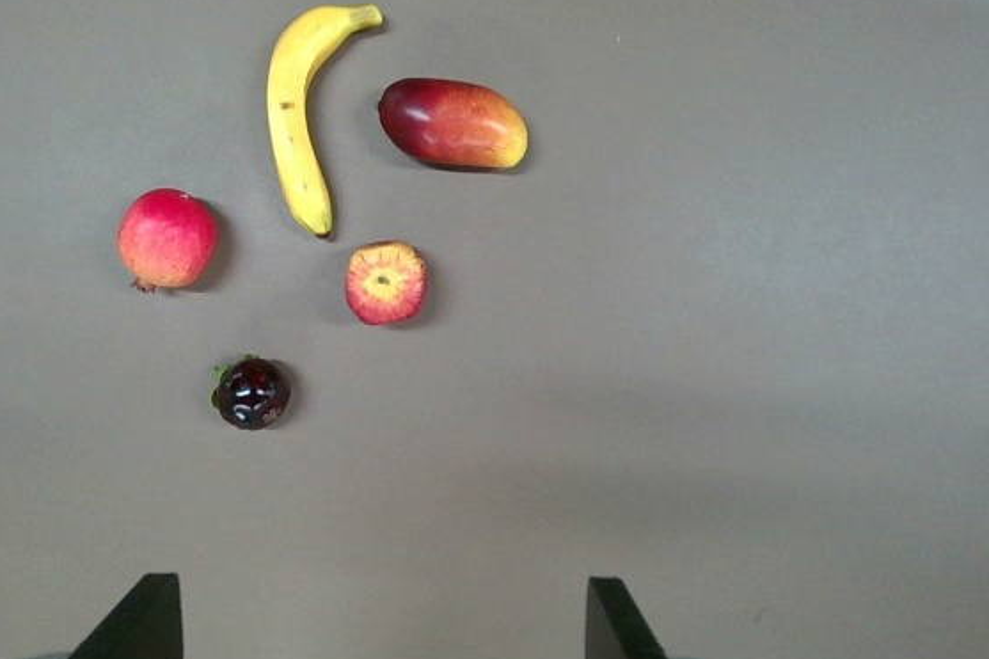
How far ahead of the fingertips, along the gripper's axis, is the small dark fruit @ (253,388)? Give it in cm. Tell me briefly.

40 centimeters forward.

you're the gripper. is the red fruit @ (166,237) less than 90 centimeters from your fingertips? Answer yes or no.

Yes

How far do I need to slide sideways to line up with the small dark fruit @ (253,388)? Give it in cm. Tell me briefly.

Close to 13 centimeters to the left.

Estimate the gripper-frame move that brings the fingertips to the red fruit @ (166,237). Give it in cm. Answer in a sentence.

Move the gripper 19 centimeters to the left, 12 centimeters up and 38 centimeters forward.

